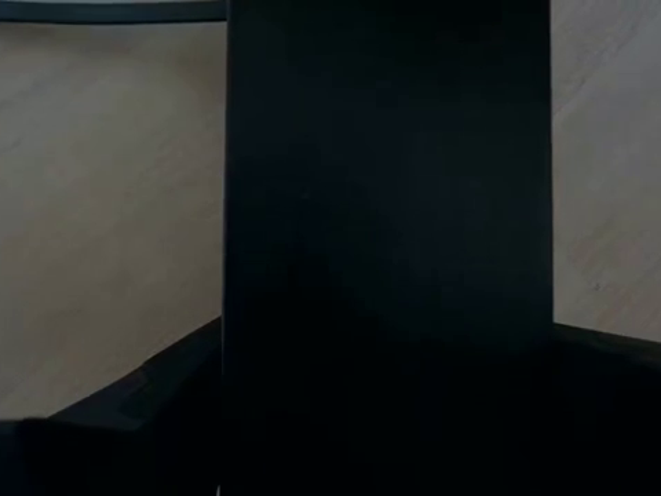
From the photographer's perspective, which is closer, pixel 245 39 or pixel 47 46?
pixel 245 39

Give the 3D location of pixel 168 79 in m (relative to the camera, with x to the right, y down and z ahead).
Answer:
(-0.042, -0.043, 0.113)

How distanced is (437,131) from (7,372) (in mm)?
110

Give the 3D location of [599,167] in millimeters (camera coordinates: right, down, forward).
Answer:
(82, -25, 139)

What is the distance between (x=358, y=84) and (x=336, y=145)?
1.1 cm

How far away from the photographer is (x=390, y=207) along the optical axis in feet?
0.254

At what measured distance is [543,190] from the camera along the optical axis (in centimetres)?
7.9

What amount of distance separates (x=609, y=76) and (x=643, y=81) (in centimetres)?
1.3

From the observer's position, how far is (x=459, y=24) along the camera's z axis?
0.079m

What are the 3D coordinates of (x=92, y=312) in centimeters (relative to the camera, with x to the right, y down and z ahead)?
(-5.8, 1.6, 10.7)

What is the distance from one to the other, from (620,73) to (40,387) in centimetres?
18.7

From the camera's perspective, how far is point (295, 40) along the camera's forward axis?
78 mm

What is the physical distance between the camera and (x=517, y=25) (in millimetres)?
79

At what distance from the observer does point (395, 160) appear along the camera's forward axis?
0.256 feet

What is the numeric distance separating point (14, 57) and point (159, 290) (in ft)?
0.218

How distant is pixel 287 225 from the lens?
7.7 cm

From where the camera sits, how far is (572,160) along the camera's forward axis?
137mm

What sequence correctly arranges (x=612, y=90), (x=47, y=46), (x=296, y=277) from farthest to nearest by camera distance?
(x=612, y=90) → (x=47, y=46) → (x=296, y=277)

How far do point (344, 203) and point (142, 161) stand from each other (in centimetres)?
6.2

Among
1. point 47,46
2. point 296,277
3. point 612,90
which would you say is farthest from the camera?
point 612,90

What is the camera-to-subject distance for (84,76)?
0.354 feet

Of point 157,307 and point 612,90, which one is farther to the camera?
point 612,90

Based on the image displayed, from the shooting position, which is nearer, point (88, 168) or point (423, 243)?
point (423, 243)
